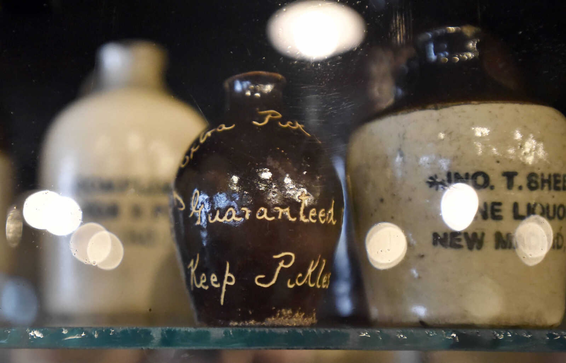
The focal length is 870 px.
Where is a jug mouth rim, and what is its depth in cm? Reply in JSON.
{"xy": [256, 74], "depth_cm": 30.0}
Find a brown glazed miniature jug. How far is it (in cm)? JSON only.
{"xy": [257, 212], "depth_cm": 27.6}
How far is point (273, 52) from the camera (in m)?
0.343
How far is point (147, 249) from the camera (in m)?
0.316
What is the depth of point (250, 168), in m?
0.280
